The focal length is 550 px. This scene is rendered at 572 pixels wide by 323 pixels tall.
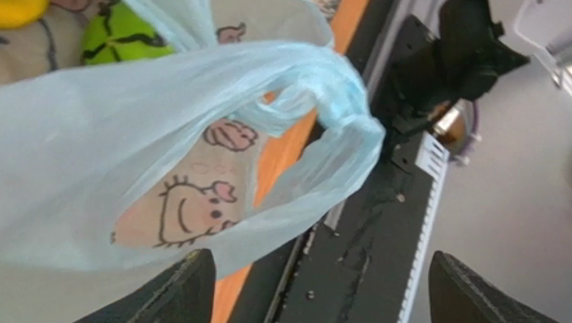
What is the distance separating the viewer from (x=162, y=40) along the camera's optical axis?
0.355 metres

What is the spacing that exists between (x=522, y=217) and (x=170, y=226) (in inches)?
18.94

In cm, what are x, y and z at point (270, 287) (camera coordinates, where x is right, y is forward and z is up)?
(-1.2, 44.5, -10.3)

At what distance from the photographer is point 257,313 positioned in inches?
17.01

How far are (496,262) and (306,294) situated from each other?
26.9 centimetres

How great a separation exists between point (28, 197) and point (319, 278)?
0.320 m

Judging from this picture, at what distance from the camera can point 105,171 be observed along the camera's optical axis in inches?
7.42

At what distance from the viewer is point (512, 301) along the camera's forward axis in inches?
4.20

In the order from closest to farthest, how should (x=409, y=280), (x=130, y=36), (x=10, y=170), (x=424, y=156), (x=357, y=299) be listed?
1. (x=10, y=170)
2. (x=130, y=36)
3. (x=357, y=299)
4. (x=409, y=280)
5. (x=424, y=156)

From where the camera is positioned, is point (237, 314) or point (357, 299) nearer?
point (237, 314)

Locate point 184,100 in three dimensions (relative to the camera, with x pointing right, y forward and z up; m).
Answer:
(-0.033, 0.185, 0.020)

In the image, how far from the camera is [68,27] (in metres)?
0.416

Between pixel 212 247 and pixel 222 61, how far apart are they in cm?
8.7

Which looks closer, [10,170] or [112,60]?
[10,170]

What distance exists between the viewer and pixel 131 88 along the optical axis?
0.600 ft

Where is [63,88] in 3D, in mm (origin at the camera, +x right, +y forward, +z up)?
(-69, 178, 22)

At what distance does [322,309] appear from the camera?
458mm

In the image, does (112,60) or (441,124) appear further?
(441,124)

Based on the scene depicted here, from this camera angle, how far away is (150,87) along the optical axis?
18.5cm

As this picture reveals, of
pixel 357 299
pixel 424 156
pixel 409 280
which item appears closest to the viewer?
pixel 357 299

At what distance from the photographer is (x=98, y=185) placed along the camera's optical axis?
189mm

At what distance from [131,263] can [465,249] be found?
45.5 cm

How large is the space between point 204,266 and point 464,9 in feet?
1.417
